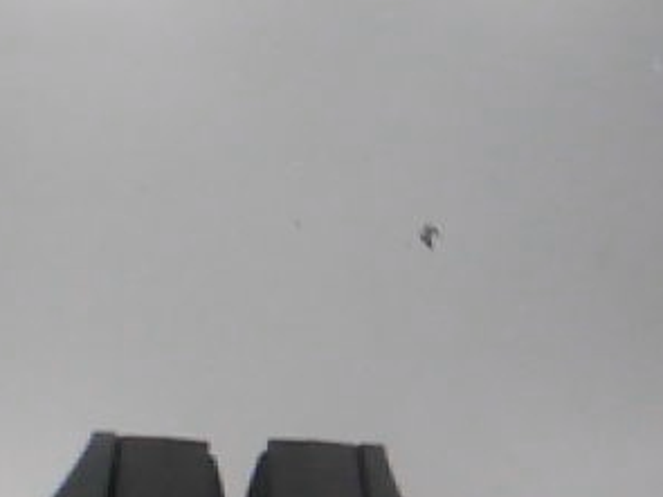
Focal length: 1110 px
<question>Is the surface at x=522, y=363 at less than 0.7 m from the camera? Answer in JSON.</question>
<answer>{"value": false}</answer>
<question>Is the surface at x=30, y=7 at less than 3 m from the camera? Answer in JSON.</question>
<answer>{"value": true}</answer>
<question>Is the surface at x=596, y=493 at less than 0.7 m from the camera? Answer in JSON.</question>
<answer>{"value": false}</answer>
